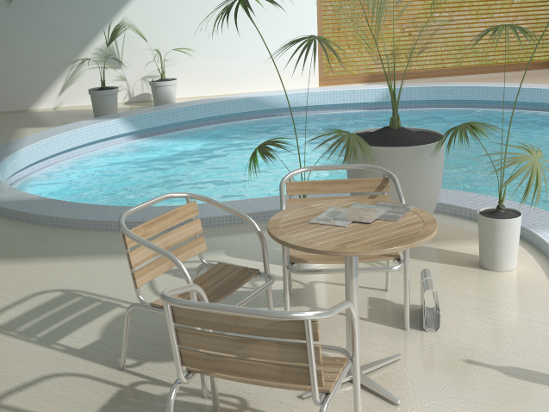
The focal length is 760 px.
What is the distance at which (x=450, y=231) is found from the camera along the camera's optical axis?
17.2 feet

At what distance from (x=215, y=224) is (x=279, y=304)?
1.46 meters

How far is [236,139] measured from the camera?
972cm

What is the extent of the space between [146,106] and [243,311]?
8.92 metres

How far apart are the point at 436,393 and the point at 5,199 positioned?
13.6 feet

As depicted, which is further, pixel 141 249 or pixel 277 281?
pixel 277 281

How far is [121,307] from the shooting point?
423cm

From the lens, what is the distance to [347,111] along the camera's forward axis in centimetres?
1124

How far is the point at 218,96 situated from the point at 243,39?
109 cm

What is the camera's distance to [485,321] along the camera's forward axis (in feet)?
12.8

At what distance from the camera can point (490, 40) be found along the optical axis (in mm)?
17876

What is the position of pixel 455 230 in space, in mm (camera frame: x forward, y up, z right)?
(5243, -164, 1225)

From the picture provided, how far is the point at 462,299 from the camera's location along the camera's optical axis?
4.17m

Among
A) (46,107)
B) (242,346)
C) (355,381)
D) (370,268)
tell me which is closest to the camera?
(242,346)

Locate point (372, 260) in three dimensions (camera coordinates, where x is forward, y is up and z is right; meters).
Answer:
(3.79, -0.27, 0.48)

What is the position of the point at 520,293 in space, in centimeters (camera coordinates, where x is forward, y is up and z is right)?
(421, -47, 133)

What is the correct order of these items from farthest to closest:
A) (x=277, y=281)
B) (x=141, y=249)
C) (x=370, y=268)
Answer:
(x=277, y=281) → (x=370, y=268) → (x=141, y=249)

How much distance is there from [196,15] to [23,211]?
20.1 feet

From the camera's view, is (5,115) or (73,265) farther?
(5,115)

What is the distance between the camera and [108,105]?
10199mm

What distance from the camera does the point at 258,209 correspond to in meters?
5.60

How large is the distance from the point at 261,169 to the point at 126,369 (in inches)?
188

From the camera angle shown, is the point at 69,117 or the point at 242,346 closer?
the point at 242,346
